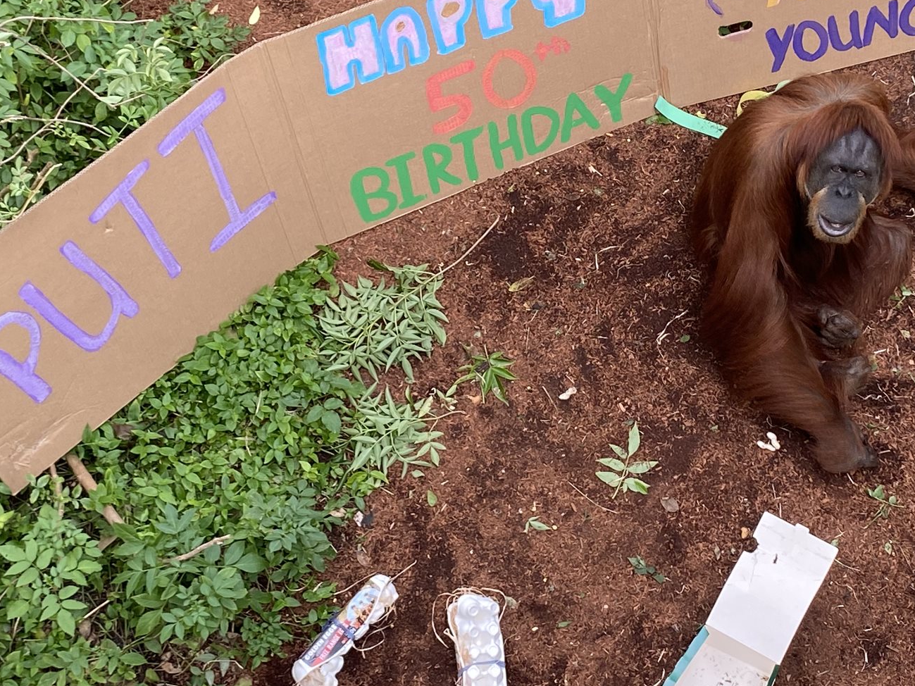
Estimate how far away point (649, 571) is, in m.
3.160
